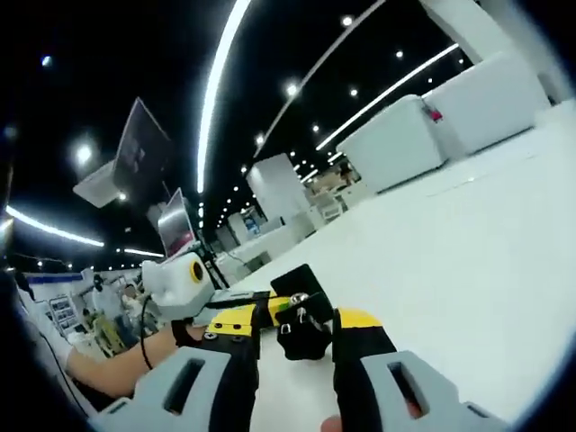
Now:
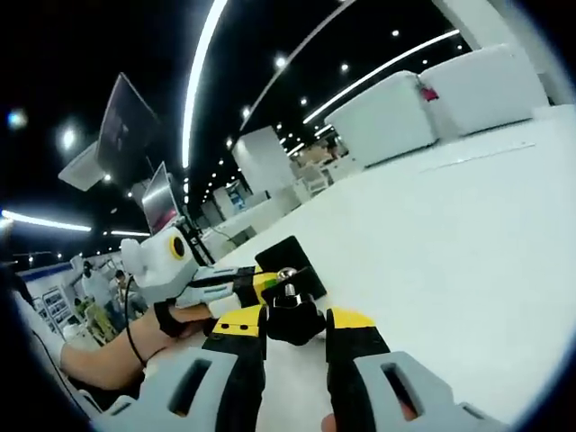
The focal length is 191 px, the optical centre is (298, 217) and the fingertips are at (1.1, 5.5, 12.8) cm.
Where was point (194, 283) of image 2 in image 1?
[211, 305]
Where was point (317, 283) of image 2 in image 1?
[327, 308]
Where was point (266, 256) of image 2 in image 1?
[281, 282]
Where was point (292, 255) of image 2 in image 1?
[306, 281]
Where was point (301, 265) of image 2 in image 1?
[314, 290]
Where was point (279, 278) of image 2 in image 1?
[292, 302]
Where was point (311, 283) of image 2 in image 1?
[322, 307]
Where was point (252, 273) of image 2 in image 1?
[267, 297]
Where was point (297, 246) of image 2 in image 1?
[310, 273]
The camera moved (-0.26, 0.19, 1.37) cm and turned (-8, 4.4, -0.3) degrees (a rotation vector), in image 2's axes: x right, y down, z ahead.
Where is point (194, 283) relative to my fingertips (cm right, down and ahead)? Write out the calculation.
Match in image 1: (211, 305)
Lens distortion: too large to triangulate
Depth ≈ 18.9 cm
Right of the camera ≈ -12.1 cm
Down from the camera ≈ 7.8 cm
Offset = (right, down, depth) - fingertips = (-12.1, 7.8, 18.9) - (1.1, 5.5, 12.8) = (-13.2, 2.3, 6.1) cm
Between the fingers? no
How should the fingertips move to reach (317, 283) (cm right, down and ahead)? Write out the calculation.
Match in image 1: (327, 308)
Lens distortion: small
Without the rotation = (327, 308) rotated by (8, -4.4, 0.3) degrees = (311, 277)
Disparity in x = 311 - 317 = -6 px, too small to triangulate
Depth ≈ 16.1 cm
Right of the camera ≈ 1.7 cm
Down from the camera ≈ 5.9 cm
Offset = (right, down, depth) - fingertips = (1.7, 5.9, 16.1) - (1.1, 5.5, 12.8) = (0.6, 0.4, 3.3) cm
Between the fingers? no
